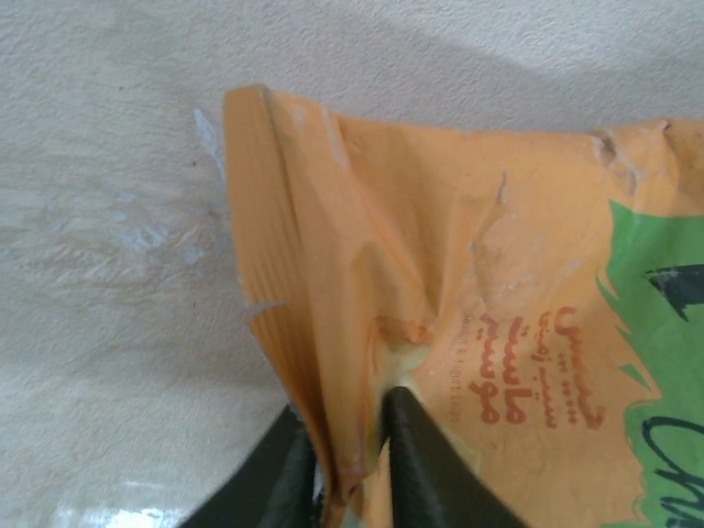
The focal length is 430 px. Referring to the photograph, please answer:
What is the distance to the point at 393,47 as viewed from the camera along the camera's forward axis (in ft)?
0.326

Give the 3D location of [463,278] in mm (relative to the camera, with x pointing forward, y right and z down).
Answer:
(93, 25, 4)

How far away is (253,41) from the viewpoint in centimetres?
9.3

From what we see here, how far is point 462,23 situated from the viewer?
0.334 feet

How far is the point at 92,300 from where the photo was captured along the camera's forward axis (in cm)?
9.4

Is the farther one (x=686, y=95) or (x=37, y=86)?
(x=686, y=95)

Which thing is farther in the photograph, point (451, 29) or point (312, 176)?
point (451, 29)

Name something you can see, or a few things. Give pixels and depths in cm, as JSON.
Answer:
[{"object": "yellow-orange bag", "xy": [462, 286], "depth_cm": 9.3}]

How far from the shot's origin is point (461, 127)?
0.344 feet

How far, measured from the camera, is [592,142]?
3.97 inches

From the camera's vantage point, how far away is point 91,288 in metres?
0.093

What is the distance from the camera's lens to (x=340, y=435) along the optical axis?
7.8cm

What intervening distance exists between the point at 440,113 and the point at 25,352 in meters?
0.108

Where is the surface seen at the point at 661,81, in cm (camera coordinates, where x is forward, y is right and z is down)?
(11.4, 8.4, -4.8)

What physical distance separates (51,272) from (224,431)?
0.053 m

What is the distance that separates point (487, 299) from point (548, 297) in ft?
0.058

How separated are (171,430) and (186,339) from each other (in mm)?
22
